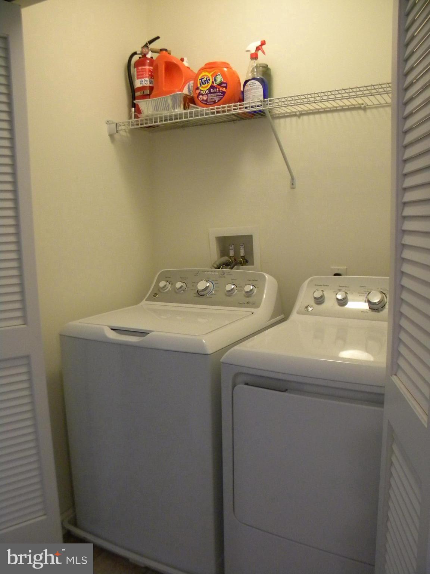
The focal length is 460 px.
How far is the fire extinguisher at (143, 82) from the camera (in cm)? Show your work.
Opposite edges: (147, 40), (134, 118)
True size ≈ 37.3 cm
Size in pixels = sqrt((147 - 134)^2 + (118 - 40)^2) = 79 px
Depth = focal length * true size / size in pixels = 460 * 37.3 / 79 = 217.2 cm
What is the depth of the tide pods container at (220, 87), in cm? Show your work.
Opposite edges: (193, 86), (241, 86)
True size ≈ 20.6 cm
Size in pixels = 241 - 193 = 48 px
Depth = focal length * true size / size in pixels = 460 * 20.6 / 48 = 197.4 cm
